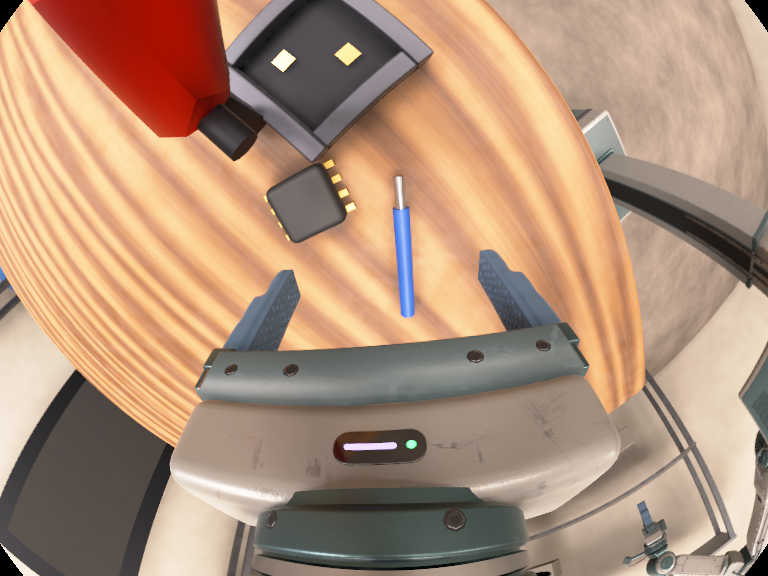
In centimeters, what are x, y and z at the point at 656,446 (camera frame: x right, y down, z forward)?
(263.6, 153.3, 142.6)

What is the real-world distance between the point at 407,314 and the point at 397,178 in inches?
5.67

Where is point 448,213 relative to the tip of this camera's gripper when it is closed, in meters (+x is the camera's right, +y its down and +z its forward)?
(0.061, -0.064, 0.095)

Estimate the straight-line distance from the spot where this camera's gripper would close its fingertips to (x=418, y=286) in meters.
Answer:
0.143

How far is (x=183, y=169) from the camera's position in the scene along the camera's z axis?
22.5cm

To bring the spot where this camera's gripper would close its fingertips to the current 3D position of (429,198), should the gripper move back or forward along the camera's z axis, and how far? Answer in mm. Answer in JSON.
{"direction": "forward", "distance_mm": 88}

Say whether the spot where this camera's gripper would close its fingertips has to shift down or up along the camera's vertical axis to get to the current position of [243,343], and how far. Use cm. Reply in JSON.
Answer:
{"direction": "down", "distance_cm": 3.2}

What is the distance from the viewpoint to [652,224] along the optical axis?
1072 mm

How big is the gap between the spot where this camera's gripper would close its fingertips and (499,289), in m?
0.066

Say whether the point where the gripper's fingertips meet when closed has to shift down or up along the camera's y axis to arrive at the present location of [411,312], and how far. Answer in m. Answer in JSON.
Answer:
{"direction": "down", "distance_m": 0.035}

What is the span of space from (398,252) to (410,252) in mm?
12

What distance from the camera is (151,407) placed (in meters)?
0.481

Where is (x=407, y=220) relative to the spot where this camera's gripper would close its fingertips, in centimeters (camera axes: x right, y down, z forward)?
(2.0, -5.3, 8.5)

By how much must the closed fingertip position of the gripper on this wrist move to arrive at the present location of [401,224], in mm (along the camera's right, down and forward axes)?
(14, -49, 86)

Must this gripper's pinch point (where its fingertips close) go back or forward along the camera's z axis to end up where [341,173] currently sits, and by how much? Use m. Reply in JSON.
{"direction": "forward", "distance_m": 0.075}

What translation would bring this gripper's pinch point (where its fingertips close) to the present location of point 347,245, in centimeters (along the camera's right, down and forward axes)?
(-3.8, -3.4, 11.3)

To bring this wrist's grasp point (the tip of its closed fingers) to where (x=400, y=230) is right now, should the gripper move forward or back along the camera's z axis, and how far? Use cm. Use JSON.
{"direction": "forward", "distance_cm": 8.9}

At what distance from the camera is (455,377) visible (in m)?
0.064

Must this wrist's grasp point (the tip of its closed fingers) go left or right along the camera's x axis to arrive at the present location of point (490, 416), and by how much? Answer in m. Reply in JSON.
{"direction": "right", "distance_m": 0.021}
